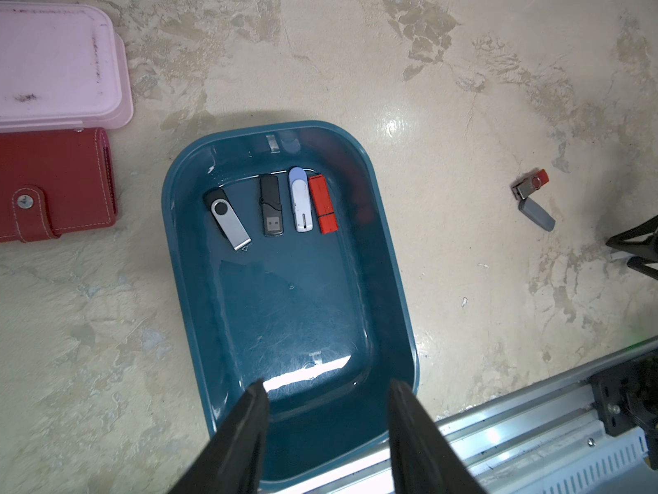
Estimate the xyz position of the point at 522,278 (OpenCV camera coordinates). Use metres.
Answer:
(0.244, 0.037, 0.345)

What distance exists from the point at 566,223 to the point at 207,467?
1.552ft

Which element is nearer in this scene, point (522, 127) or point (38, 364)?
point (38, 364)

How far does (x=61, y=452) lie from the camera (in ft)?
0.722

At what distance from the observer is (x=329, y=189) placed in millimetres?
283

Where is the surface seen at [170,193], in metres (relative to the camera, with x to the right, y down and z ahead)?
(-0.110, -0.035, 0.192)

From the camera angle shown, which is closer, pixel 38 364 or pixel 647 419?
pixel 38 364

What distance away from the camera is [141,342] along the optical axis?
0.238 metres

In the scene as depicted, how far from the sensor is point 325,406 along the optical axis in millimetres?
266

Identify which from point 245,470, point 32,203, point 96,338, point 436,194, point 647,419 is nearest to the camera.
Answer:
point 245,470

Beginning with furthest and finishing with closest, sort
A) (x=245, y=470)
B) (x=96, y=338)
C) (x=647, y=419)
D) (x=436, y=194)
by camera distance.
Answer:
1. (x=647, y=419)
2. (x=436, y=194)
3. (x=96, y=338)
4. (x=245, y=470)

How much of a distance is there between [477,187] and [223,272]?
305 mm

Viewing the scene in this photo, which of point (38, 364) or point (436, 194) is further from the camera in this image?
point (436, 194)

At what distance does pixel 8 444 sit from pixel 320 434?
23.5cm

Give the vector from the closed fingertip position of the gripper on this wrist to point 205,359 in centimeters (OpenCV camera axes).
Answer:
(-8.8, 2.6, 10.1)

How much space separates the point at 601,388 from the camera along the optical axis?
1.156ft

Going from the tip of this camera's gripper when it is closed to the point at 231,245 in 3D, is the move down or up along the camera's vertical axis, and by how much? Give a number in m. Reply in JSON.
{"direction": "up", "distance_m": 0.050}

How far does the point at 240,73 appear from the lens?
275 mm

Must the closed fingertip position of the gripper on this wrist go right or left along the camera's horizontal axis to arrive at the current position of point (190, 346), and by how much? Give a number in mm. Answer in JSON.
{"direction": "left", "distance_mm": 94}

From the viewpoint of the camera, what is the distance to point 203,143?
197 millimetres

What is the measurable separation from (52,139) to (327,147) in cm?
21.8

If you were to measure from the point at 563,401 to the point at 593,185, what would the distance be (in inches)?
11.02

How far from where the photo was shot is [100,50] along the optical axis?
0.721ft

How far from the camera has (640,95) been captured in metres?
0.431

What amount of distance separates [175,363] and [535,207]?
436 mm

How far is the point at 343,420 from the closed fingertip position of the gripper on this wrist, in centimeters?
17.6

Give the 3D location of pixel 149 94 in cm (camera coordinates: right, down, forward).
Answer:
(-16.5, -13.2, 25.3)
